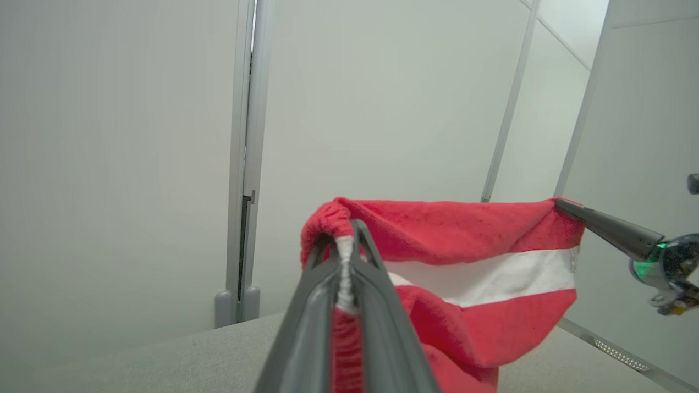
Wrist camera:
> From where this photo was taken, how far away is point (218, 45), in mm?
538 mm.
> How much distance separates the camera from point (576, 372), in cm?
37.5 cm.
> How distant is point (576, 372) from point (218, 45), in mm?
844 mm.
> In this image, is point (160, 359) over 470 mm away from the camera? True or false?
False.
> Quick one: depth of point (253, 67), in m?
0.591 m.
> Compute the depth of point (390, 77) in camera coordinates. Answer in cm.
77.5 cm.
